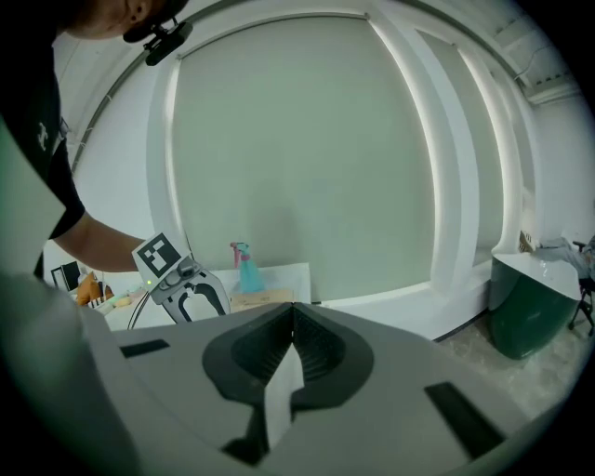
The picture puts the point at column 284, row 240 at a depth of 708 mm.
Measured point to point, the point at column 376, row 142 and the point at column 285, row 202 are 537 mm apart.
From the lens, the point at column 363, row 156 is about 584 mm away.
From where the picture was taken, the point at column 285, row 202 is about 662 mm away.
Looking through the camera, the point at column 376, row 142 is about 560 mm away.
